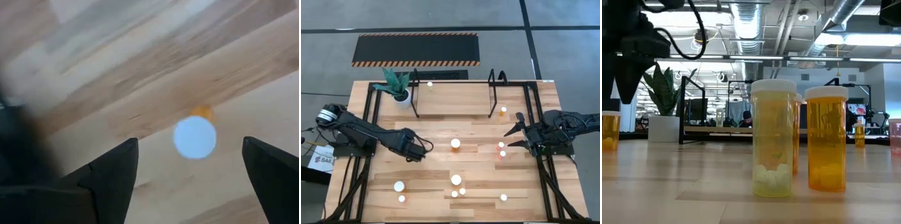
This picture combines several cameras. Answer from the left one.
Operator: Quick one: depth of the small orange medicine bottle at [195, 137] (meters)?
Robot: 0.128
